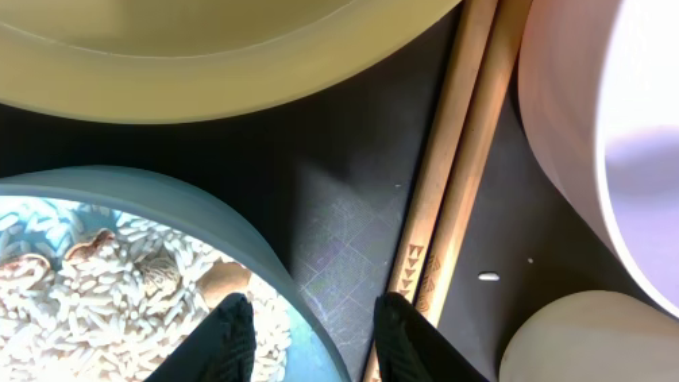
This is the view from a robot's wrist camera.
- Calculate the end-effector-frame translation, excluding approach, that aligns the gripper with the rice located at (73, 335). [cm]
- left: 5.8 cm, then down: 1.4 cm
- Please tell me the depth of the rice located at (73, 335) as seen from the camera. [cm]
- roughly 10.8 cm
